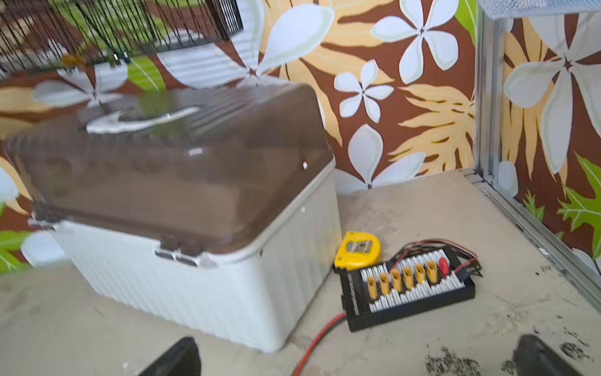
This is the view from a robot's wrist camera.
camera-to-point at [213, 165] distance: 23.9cm
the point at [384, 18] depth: 46.4cm
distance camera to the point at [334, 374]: 30.1cm
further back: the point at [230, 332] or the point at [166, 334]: The point at [166, 334]
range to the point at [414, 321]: 31.8cm
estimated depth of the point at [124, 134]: 29.8cm
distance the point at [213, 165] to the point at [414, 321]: 24.2cm
